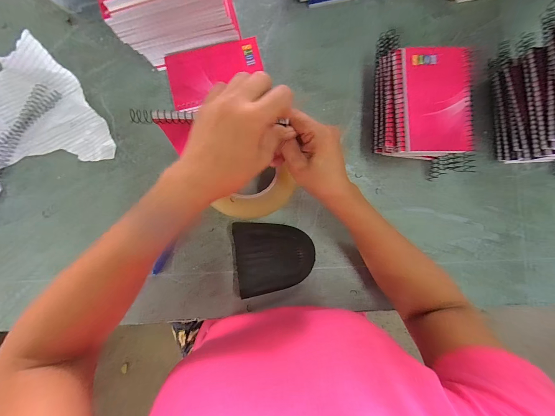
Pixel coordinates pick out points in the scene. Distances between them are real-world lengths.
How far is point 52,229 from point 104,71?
0.792 ft

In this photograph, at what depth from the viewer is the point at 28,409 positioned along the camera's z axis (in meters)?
0.180

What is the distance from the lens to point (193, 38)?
34.6 cm

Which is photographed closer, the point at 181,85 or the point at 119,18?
the point at 119,18

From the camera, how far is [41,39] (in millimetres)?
382

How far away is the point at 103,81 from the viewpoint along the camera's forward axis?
378 millimetres

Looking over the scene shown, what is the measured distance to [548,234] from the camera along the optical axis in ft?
1.269

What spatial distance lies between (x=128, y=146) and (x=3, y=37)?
0.849ft

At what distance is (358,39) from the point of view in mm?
389

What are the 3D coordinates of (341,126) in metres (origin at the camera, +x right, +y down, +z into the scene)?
(0.095, -0.122, 0.384)

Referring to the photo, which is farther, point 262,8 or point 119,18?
point 262,8

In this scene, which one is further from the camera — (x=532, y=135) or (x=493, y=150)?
(x=493, y=150)

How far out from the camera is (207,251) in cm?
36.6

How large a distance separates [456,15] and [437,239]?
0.354 metres

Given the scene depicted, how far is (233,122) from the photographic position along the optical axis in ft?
0.631

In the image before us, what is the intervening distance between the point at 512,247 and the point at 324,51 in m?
0.407

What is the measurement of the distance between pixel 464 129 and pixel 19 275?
0.631 meters

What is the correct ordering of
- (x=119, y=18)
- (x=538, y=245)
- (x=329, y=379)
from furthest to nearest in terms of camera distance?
(x=538, y=245), (x=119, y=18), (x=329, y=379)

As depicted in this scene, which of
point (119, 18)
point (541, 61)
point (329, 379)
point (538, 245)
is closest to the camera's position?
point (329, 379)

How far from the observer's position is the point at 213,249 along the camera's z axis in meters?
0.366

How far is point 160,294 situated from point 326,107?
0.360m

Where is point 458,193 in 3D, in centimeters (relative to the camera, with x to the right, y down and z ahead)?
(26.9, -2.1, 38.2)

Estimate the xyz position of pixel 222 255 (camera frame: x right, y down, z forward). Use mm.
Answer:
(-78, 68, 366)
